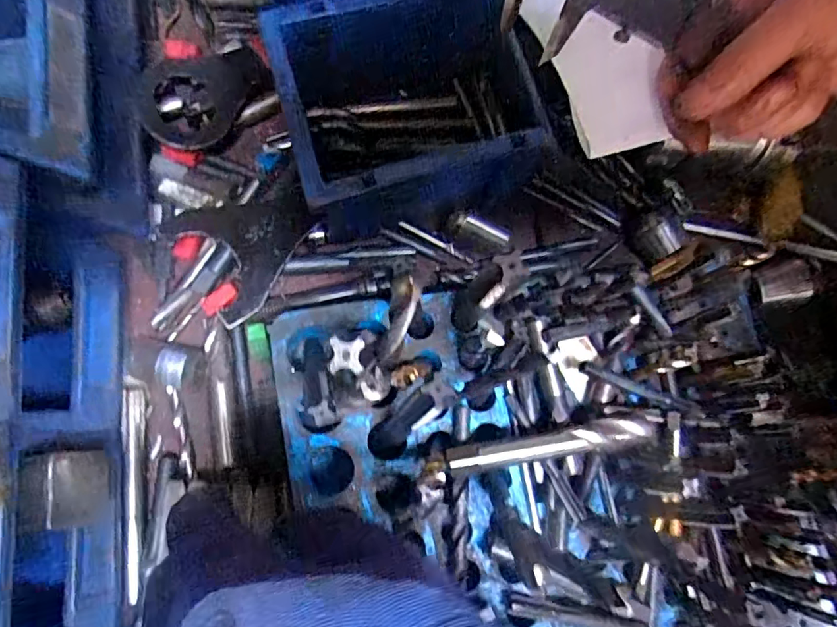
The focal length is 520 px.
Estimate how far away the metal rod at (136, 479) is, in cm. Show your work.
Edge pixels: (134, 381), (132, 608)
True size: about 12.7 cm
Size in pixels = sqrt((134 - 132)^2 + (608 - 381)^2) = 227 px
Depth = focal length * true size / size in pixels = 520 * 12.7 / 227 = 29.1 cm
